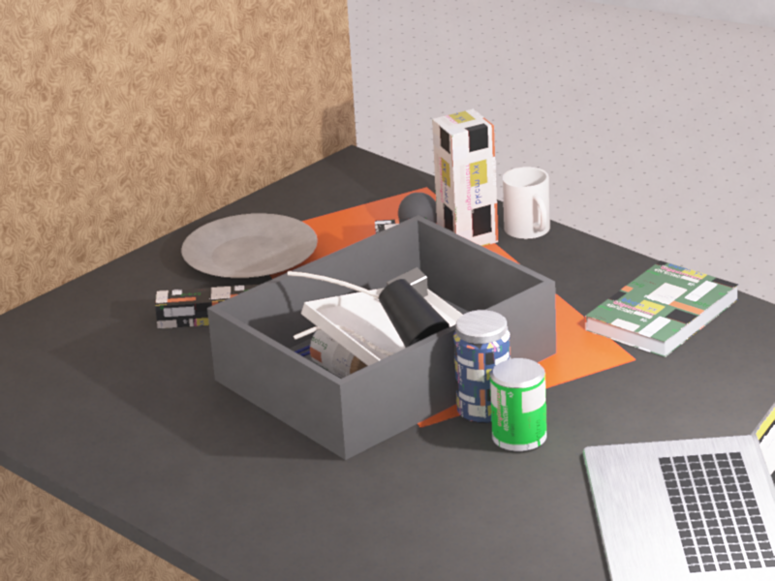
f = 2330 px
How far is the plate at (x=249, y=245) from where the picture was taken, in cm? 375 centimeters or so.
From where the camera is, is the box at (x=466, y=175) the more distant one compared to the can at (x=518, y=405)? Yes.
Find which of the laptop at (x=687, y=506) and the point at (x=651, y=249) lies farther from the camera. the point at (x=651, y=249)
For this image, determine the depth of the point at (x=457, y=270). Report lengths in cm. About 351 centimeters.
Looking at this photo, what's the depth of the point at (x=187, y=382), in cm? It's roughly 339 centimeters from the lens.
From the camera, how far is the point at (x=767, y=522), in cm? It's 299 centimeters away.
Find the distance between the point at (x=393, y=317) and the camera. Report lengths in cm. About 324 centimeters.
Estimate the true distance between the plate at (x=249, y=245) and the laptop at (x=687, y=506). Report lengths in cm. Somewhere around 101 centimeters.
